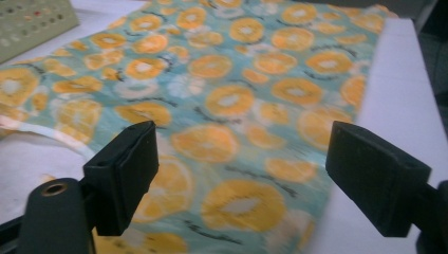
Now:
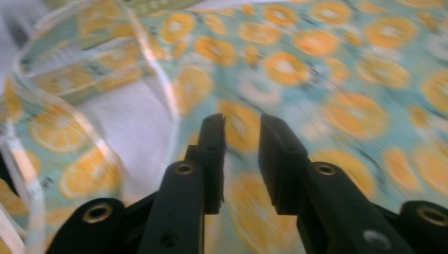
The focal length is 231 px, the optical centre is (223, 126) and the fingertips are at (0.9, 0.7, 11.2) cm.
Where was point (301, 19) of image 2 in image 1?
[128, 36]
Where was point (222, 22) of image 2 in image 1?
[64, 65]
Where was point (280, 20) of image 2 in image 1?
[113, 44]
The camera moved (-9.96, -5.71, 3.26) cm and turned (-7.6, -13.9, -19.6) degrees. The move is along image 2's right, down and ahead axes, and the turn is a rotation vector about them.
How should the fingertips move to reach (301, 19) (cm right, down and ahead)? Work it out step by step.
In image 1: (128, 36)
Lens distortion: small
Without the rotation = (128, 36) rotated by (7.6, 13.9, 19.6) degrees = (224, -13)
Shift in x = 224 − 301 = -77 px
Pixels from centre = 224 − 223 = 1 px
Depth = (focal length × move right − pixels from centre × move ahead) ÷ shift = (231 × (-9.96) − 1 × 3.26) ÷ (-77) = (-2300.76 − 3.26) ÷ (-77) = -2304.02 ÷ (-77) = 29.9 cm
Right of the camera ≈ 10.2 cm
Down from the camera ≈ -14.0 cm
Offset = (right, down, depth) − fingertips = (10.2, -14.0, 29.9) − (0.9, 0.7, 11.2) = (9.3, -14.7, 18.7) cm
Would the fingertips close on that exact spot? no
